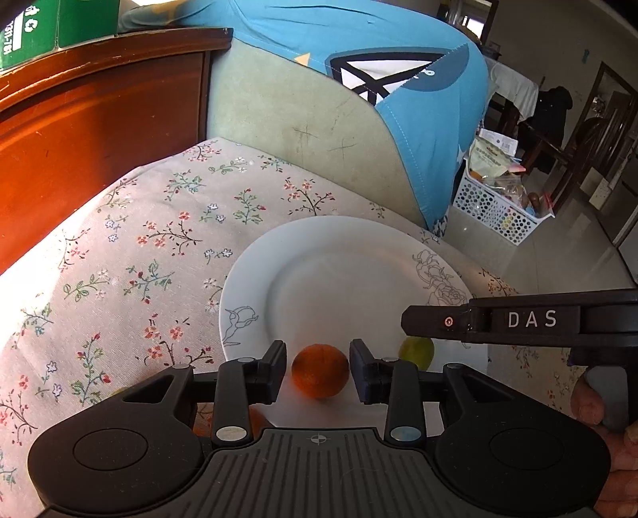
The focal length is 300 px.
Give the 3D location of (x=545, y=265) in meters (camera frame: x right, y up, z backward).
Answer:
(1.110, 0.049, -1.156)

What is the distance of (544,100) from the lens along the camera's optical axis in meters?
1.528

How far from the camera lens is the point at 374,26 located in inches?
7.96

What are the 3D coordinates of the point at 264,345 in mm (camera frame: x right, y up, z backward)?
(-35, -44, -180)

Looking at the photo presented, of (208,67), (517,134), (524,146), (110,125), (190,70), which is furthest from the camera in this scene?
(517,134)

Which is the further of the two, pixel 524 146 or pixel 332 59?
pixel 524 146

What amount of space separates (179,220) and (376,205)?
0.200 meters

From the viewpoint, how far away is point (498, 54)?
4.839ft

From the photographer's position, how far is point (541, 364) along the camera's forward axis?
8.77 inches

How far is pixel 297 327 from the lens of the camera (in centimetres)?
20.0

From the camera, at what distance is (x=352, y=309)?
0.220m

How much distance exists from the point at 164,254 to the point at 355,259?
16.2cm

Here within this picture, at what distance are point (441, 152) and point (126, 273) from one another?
0.297 meters

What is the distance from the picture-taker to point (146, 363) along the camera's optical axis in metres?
0.162

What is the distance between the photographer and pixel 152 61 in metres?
0.212

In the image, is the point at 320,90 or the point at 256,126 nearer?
the point at 320,90

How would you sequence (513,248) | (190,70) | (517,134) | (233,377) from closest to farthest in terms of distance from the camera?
1. (233,377)
2. (190,70)
3. (513,248)
4. (517,134)

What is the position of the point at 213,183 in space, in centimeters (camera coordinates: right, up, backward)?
(-11.3, 9.7, -29.1)

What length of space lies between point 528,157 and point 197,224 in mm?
1968

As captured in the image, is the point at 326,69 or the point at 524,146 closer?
the point at 326,69

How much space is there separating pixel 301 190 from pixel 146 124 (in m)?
0.197

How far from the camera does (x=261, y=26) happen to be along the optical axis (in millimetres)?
243

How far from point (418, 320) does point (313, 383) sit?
69mm
